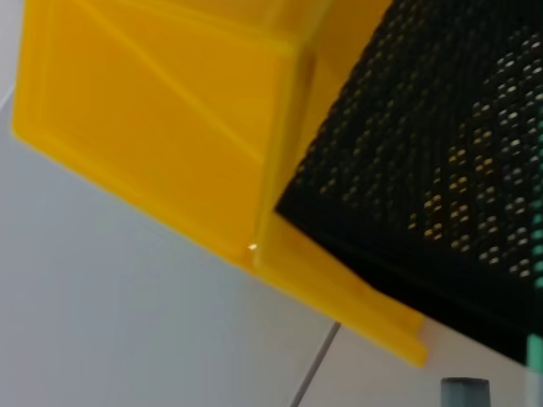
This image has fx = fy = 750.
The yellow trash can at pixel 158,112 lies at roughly 36.4 centimetres from the camera.
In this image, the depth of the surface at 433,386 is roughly 38.4 centimetres.
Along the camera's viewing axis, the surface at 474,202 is 15.7 centimetres out.
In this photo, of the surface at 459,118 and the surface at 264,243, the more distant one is the surface at 264,243.
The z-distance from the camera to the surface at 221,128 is 39.8 centimetres.
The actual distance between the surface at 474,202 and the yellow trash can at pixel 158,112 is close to 23.3 centimetres.
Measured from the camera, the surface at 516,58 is 16.5 centimetres away.
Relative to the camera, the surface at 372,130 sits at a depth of 17.6 centimetres.
